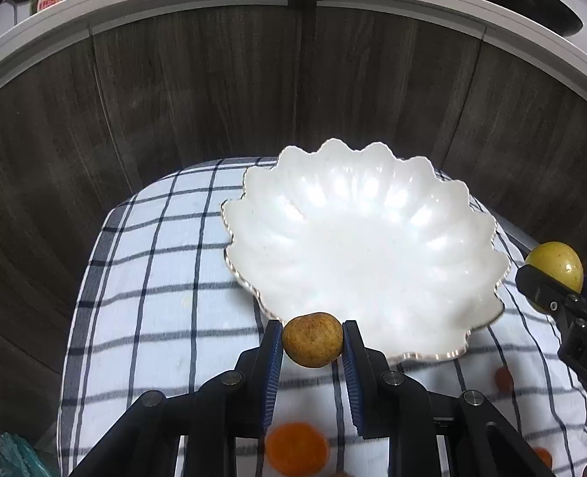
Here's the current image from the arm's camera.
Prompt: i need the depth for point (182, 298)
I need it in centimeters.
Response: 24.8

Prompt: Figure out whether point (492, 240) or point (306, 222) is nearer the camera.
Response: point (492, 240)

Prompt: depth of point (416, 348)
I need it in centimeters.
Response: 19.0

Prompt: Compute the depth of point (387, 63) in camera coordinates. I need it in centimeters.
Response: 41.8

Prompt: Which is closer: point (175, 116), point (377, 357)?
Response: point (377, 357)

